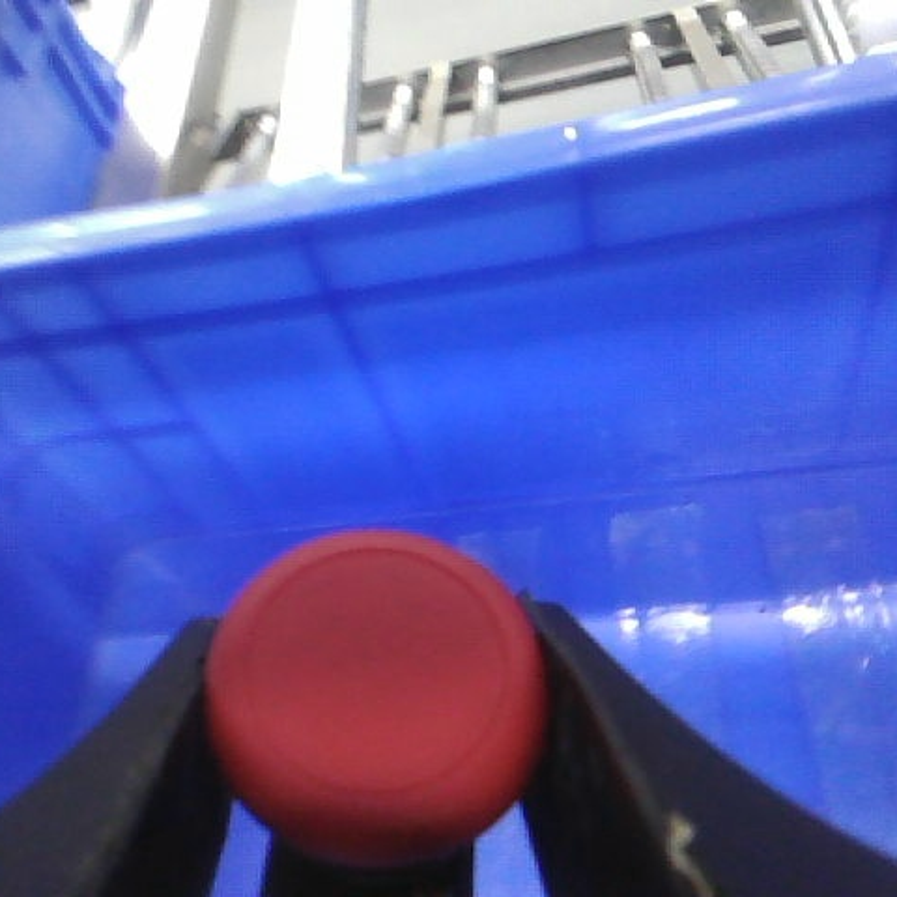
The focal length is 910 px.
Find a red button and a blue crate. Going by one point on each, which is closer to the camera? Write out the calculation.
Red button: pixel (376, 677), depth ≈ 9.0 cm
Blue crate: pixel (634, 355), depth ≈ 25.8 cm
Comparison: 9.0 < 25.8
Closer to the camera: red button
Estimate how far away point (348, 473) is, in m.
0.317
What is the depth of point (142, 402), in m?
0.287
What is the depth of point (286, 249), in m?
0.230
